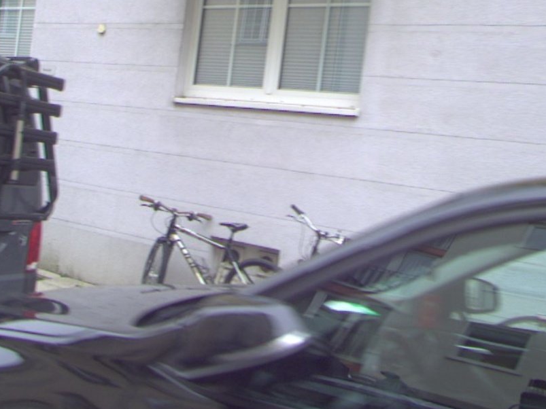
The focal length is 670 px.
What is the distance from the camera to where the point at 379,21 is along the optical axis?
5308mm

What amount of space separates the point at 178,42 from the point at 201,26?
10.8 inches

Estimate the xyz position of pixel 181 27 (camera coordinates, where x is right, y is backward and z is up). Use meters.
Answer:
(-0.88, -6.29, 1.62)

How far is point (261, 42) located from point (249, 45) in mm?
135

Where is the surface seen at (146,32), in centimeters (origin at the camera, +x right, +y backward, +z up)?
(-124, -651, 163)

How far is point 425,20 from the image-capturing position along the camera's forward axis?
16.9ft

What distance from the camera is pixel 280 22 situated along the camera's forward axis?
5911mm

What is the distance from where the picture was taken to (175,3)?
249 inches

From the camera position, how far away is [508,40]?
4.82 metres

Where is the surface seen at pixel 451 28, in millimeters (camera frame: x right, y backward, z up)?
(1339, -5019, 1274)

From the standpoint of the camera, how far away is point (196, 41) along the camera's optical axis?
639 centimetres

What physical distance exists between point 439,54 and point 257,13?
6.02ft

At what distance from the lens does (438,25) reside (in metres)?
5.07

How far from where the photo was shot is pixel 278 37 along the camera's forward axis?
233 inches

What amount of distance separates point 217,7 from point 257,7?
0.46 m

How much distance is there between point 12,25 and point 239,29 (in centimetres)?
323

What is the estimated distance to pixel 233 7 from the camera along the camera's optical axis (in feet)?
20.3
